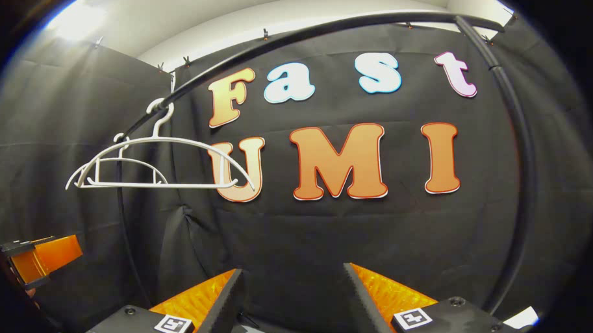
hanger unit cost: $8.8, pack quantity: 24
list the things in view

White hangers, a curved black rail, colourful cut-out letters, a black curtain, clips, and orange gripper fingers with square markers.

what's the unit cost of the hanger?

The hanger unit cost is $8.8.

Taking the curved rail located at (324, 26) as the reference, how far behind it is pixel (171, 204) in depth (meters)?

0.846 metres

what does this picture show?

A wrist or gripper camera view of white hangers on a curved black rail, in front of a black curtain with letters spelling "Fast UMI".

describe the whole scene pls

A black curtain is clipped up as a backdrop, with cut-out letters in orange, white and other colours on it. A curved black rail runs across the view, with white hangers hanging on the left. Orange gripper fingers with black-and-white markers at their bases reach in from the bottom.

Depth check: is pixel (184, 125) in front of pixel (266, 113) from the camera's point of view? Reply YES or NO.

NO

